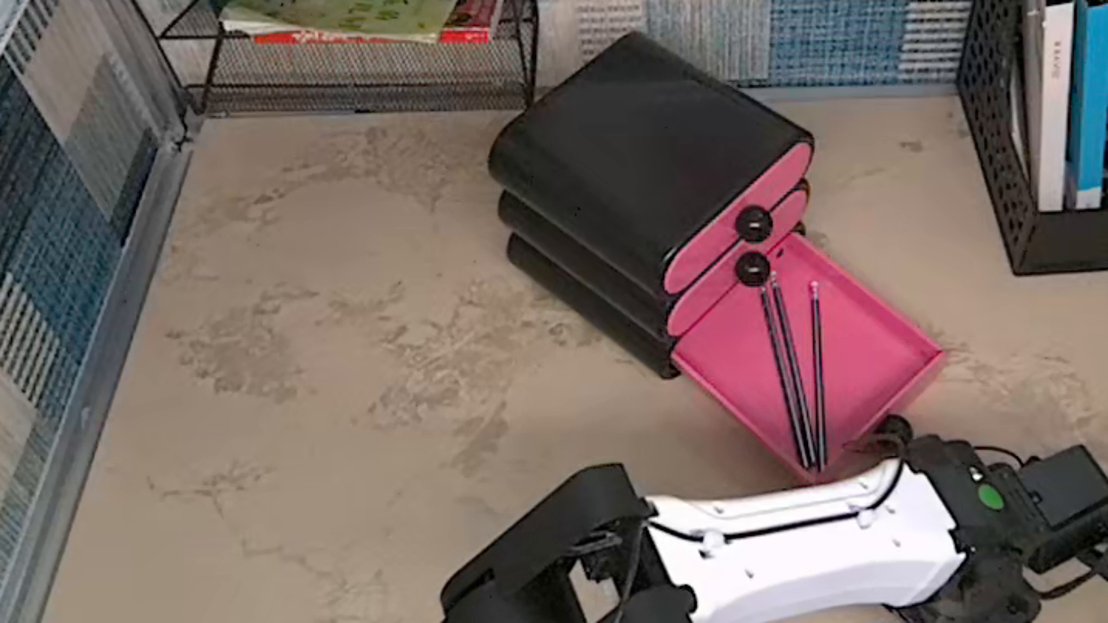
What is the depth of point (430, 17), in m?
1.023
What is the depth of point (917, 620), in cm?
77.2
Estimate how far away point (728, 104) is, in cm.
98.4
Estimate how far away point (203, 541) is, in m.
0.940
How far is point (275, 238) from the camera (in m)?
1.137
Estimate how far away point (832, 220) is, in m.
1.133
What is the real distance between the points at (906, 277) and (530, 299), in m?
0.344
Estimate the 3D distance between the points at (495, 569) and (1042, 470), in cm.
34.0
